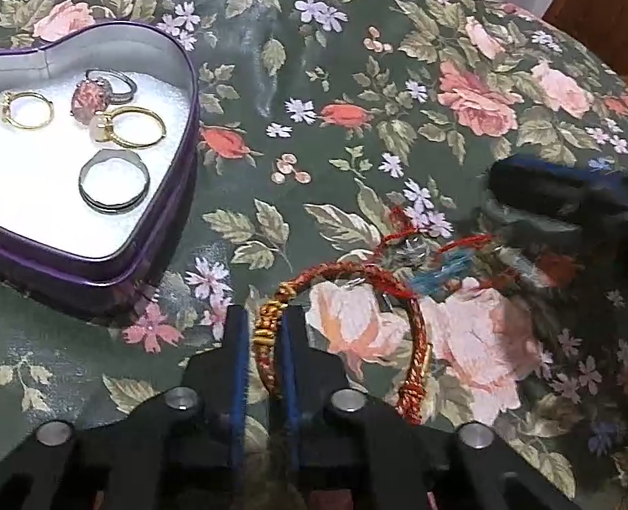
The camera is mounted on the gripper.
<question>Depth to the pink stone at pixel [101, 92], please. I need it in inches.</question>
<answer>Estimated at 4.5 in.</answer>
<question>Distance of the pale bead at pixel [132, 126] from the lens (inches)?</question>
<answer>About 4.6 in.</answer>
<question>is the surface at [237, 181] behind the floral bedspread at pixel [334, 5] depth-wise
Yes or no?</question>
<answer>No</answer>
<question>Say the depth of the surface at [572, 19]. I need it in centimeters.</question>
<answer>About 150.9 cm from the camera.</answer>
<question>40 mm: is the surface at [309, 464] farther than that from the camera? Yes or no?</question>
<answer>Yes</answer>
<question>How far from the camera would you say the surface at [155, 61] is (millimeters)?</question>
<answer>Maybe 128 mm.</answer>
